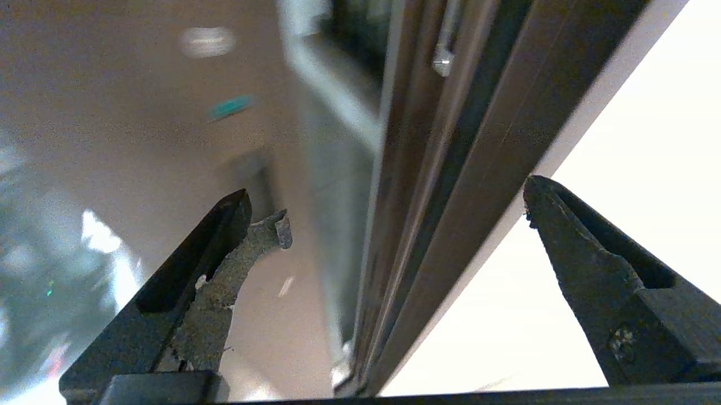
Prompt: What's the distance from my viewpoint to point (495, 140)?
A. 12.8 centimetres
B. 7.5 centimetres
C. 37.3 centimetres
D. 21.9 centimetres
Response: D.

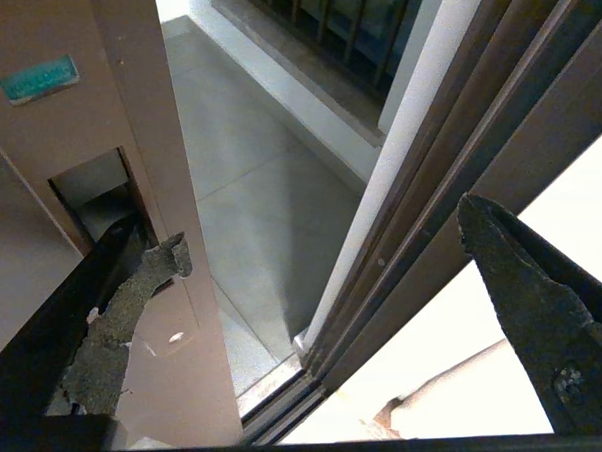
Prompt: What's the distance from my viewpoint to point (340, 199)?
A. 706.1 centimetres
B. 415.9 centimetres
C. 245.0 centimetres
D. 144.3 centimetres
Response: D.

